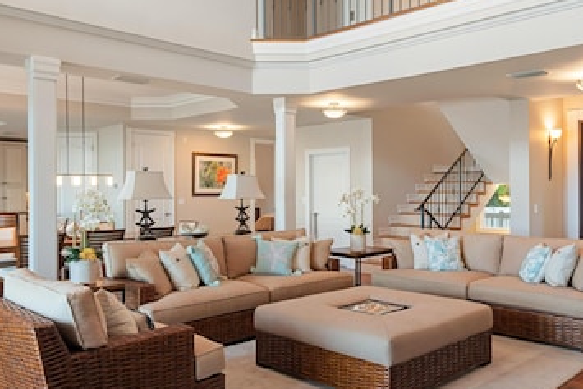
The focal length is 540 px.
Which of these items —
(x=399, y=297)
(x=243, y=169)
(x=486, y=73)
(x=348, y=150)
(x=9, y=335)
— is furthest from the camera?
(x=243, y=169)

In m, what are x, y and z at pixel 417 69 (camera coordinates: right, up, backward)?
(1.28, 1.25, -5.28)

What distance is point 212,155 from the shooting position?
11.1 metres

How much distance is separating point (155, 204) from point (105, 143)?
1617 millimetres

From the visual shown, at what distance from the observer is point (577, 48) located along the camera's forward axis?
4237 mm

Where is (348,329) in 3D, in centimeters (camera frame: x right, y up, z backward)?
(37, -85, -339)

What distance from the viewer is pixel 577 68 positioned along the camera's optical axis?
4956 mm

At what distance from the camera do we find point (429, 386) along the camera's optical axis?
340 centimetres

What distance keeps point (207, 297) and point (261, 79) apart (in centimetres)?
301

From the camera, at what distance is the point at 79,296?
8.69 ft

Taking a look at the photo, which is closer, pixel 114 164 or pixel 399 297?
pixel 399 297

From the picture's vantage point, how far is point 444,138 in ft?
34.2

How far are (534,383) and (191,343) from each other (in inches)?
90.9

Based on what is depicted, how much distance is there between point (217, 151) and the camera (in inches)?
440

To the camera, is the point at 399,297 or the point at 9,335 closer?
the point at 9,335

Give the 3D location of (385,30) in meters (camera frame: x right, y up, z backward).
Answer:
(0.99, 1.71, -5.51)

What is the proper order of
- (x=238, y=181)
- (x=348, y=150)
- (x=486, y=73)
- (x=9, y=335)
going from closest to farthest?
(x=9, y=335) < (x=486, y=73) < (x=238, y=181) < (x=348, y=150)

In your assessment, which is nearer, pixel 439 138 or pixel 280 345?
pixel 280 345

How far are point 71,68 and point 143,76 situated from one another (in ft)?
2.27

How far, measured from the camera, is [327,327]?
11.5ft

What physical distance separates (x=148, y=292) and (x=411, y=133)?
21.5ft

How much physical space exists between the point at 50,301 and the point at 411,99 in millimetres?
5273

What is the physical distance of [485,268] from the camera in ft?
17.7
